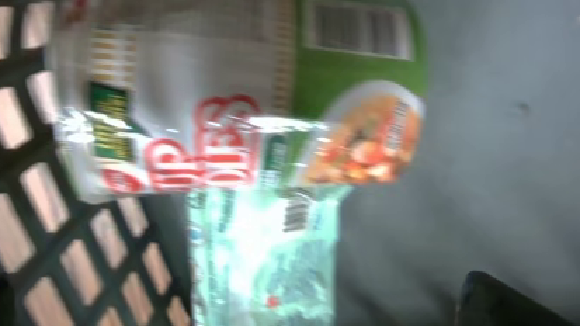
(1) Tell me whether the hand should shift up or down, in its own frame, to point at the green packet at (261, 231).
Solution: down
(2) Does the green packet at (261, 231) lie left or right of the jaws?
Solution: right
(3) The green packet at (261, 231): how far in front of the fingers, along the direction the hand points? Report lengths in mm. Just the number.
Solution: 92
